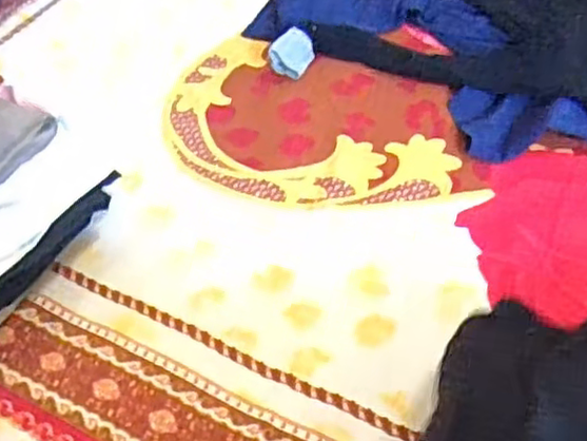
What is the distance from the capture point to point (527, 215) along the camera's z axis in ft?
2.672

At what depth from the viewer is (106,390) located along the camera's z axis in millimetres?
654

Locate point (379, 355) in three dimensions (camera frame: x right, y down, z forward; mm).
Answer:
(84, 130, 692)

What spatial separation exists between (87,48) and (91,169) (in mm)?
342

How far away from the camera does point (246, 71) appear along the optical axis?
3.303 ft

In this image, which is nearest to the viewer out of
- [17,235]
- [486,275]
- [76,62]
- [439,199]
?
[17,235]

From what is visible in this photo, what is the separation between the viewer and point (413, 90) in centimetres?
96.0

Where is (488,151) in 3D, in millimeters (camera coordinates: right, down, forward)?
(238, -84, 875)

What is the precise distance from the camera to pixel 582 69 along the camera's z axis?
3.150 ft

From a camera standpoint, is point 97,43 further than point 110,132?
Yes

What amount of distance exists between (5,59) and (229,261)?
52.6 cm

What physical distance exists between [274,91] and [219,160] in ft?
0.502

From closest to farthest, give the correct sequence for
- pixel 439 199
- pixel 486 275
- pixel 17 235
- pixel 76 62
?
pixel 17 235
pixel 486 275
pixel 439 199
pixel 76 62

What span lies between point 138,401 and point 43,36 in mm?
659

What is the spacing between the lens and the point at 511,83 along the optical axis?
95.4cm

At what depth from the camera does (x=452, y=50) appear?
40.43 inches

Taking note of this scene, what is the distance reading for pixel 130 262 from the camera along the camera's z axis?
29.60 inches

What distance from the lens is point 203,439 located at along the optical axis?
2.042 feet

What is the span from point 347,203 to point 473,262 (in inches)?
6.24

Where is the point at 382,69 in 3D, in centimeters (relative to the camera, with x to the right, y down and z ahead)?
(12.3, -21.0, 99.3)

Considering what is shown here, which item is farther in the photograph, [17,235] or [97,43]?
[97,43]

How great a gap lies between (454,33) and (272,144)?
0.346 metres

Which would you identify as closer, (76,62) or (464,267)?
(464,267)
